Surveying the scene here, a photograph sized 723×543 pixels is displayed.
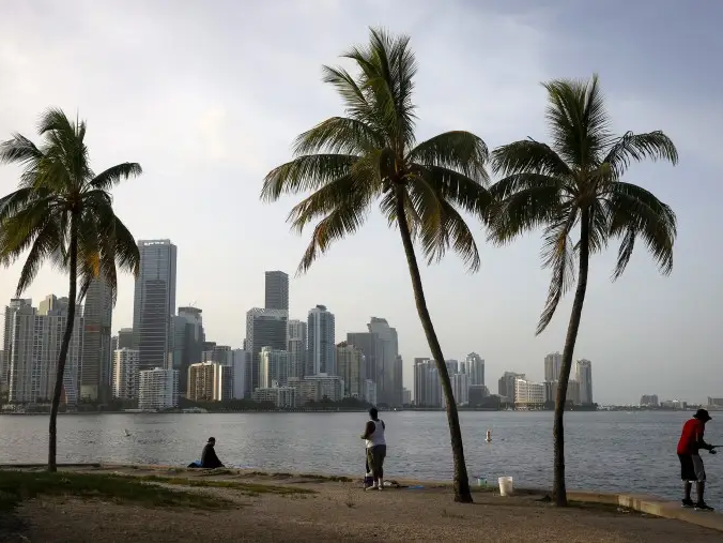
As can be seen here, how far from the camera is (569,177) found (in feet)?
55.1

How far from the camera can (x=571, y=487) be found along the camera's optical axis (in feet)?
110

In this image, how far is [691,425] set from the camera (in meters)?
14.8

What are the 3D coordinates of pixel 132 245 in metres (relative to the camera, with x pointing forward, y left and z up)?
(22.91, 6.69, 0.75)

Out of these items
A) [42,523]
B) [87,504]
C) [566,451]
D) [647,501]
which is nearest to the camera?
[42,523]

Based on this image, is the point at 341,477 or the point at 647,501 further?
the point at 341,477

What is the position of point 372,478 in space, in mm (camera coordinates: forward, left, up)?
(18343, -266, -4848)

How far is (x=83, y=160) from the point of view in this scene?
21820mm

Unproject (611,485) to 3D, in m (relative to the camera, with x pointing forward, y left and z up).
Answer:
(34.75, -11.19, -9.58)

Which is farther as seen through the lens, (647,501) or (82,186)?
(82,186)

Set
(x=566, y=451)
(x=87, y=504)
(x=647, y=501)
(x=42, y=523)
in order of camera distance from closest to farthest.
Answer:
1. (x=42, y=523)
2. (x=87, y=504)
3. (x=647, y=501)
4. (x=566, y=451)

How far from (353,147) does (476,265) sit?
3850 millimetres

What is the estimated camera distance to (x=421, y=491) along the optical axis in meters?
18.1

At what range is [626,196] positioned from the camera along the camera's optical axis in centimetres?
1636

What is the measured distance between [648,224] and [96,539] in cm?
1223

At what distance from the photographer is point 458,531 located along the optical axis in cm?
1154

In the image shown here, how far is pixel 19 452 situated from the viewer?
61.5 metres

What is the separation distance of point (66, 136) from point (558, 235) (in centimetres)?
1366

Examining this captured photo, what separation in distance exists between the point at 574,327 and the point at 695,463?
3.51 meters

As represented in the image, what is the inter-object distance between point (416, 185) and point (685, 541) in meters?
8.59

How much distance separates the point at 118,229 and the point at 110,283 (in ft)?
5.61

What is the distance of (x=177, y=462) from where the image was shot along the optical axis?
51010 millimetres

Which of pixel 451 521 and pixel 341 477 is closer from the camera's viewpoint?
pixel 451 521
